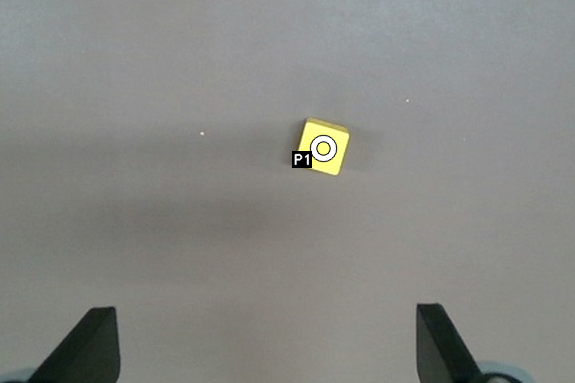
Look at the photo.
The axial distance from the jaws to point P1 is 39.3 cm.
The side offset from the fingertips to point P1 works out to 3.9 cm to the right.
